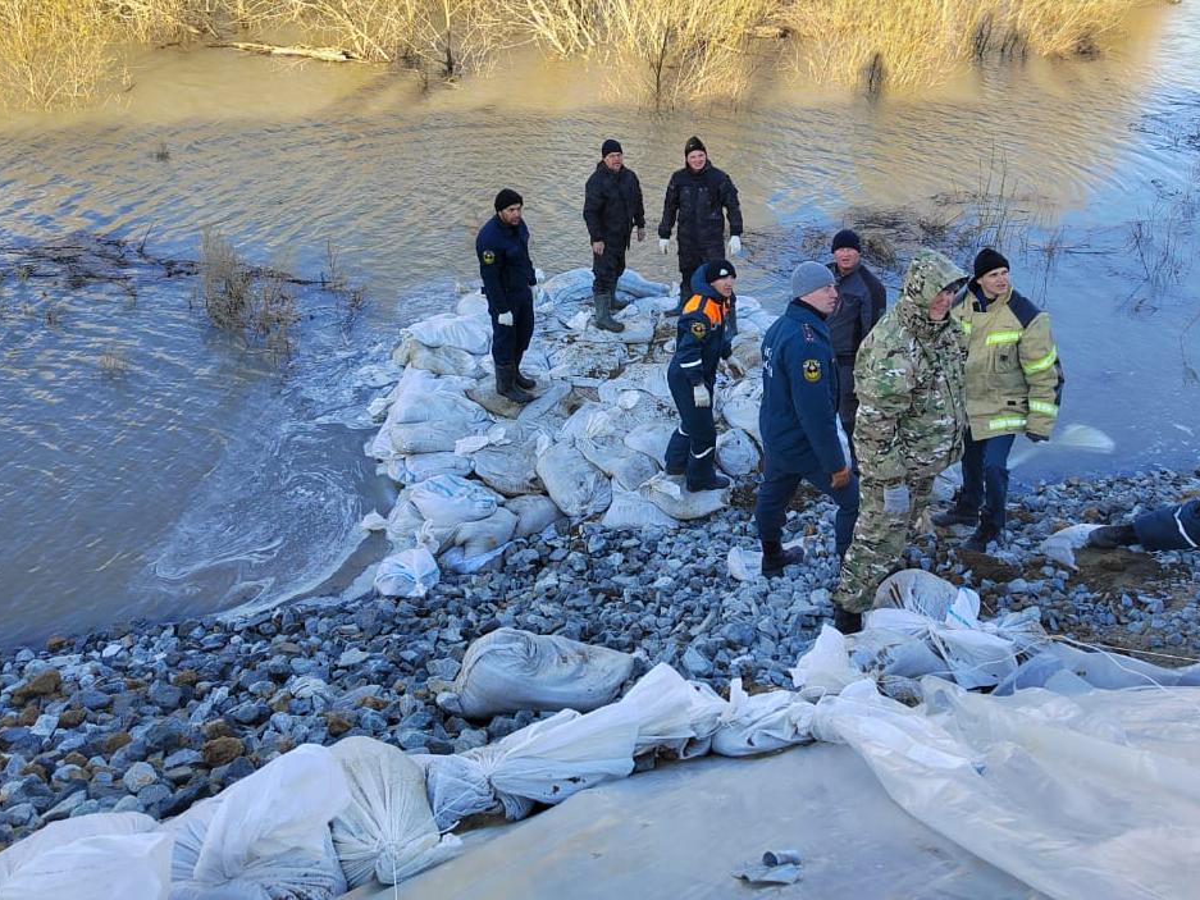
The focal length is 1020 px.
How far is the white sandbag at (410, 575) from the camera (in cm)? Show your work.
Endpoints: (374, 573), (440, 573)
True size ≈ 31.1 cm
Size in pixels = 440 − 374 = 66 px
Distance = focal length × true size / size in pixels = 1020 × 31.1 / 66 = 480.6 cm
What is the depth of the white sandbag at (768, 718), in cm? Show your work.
Endpoints: (711, 738), (813, 738)
True size ≈ 29.3 cm
Size in pixels = 813 − 711 = 102 px
Distance = focal length × true size / size in pixels = 1020 × 29.3 / 102 = 293.0 cm
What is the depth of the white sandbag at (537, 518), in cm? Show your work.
Endpoints: (514, 529), (563, 514)
True size ≈ 27.4 cm
Size in pixels = √((563 − 514)² + (529 − 514)²) = 51 px
Distance = focal length × true size / size in pixels = 1020 × 27.4 / 51 = 548.0 cm
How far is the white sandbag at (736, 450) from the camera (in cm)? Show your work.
Endpoints: (738, 429), (738, 478)
True size ≈ 26.9 cm
Size in pixels = 478 − 429 = 49 px
Distance = focal length × true size / size in pixels = 1020 × 26.9 / 49 = 560.0 cm
